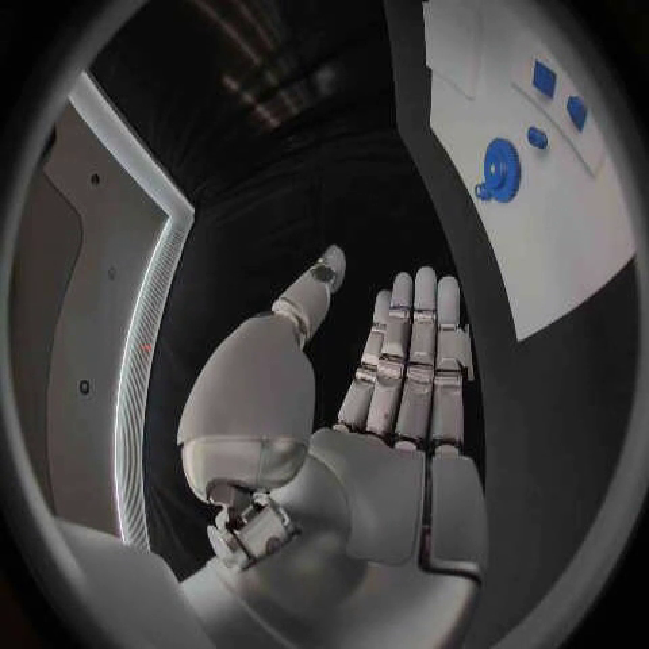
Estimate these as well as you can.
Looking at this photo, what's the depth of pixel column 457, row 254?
31.1 cm

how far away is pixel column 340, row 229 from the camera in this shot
77.4 cm

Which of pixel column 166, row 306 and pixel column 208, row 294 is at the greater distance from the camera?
Pixel column 166, row 306

